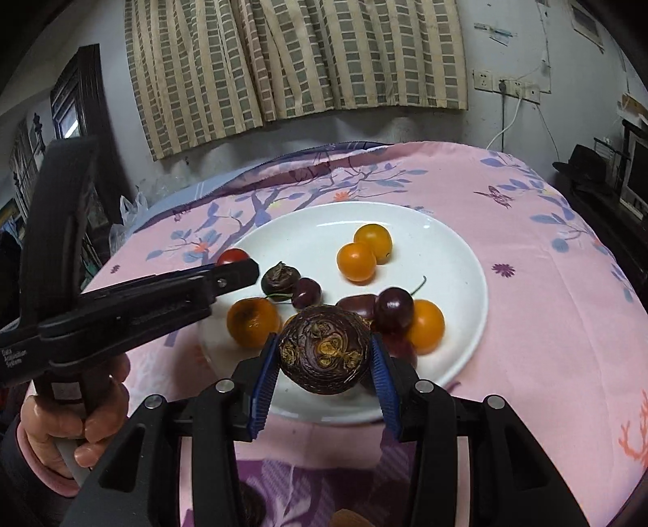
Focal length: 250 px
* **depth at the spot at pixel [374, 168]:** 46.3 centimetres
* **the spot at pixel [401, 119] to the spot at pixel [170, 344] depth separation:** 59.2 centimetres
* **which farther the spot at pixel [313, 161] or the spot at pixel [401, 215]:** The spot at pixel [313, 161]
